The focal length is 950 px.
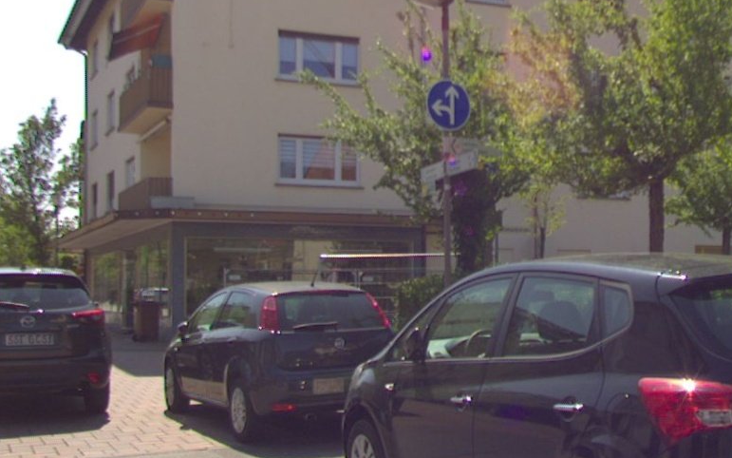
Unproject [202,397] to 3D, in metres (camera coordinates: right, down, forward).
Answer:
(-2.01, 2.04, 12.01)

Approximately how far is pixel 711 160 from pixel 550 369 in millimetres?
5428

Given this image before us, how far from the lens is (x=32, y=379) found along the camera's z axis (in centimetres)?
1007

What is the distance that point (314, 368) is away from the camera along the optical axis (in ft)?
28.9

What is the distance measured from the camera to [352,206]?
2718 cm

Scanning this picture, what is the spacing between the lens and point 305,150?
27.1m

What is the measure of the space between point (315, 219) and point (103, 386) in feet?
49.3

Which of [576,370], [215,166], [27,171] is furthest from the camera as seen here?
[27,171]

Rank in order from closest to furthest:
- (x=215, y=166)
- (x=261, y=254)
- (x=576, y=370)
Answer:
(x=576, y=370), (x=215, y=166), (x=261, y=254)

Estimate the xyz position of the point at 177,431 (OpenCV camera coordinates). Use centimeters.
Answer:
(-204, 216, 1058)

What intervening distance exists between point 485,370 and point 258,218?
70.9 ft

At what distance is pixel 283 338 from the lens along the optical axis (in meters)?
9.02

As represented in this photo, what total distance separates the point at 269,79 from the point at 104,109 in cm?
1225

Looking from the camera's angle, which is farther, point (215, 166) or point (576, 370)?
point (215, 166)

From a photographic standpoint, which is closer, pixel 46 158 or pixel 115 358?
pixel 115 358

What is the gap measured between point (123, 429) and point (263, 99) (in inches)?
667

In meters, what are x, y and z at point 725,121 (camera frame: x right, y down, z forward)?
(3.52, -1.03, 9.00)

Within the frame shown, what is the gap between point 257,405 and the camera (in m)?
8.72

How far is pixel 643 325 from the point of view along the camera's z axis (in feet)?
12.8

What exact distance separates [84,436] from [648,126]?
6.78 meters

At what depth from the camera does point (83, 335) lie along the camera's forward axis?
10320mm

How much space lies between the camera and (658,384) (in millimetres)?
3628
